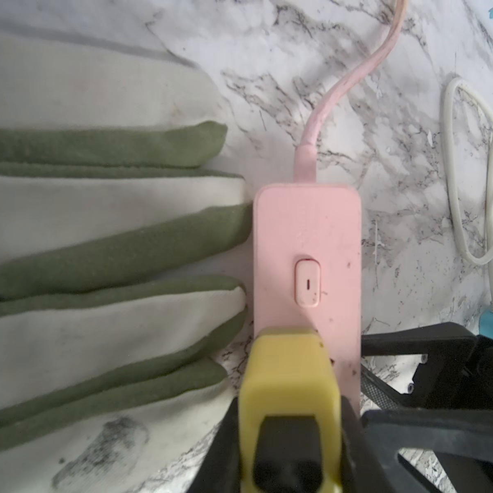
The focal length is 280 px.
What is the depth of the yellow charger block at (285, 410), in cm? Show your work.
Physical size ≈ 2.4 cm
Endpoints: (238, 410), (340, 410)
Size in the image = 340 - 238 = 102 px
Distance = focal length × physical size / size in the image = 280 × 2.4 / 102 = 6.6 cm
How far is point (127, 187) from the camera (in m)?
0.09
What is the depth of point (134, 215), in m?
0.09
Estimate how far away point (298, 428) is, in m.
0.06
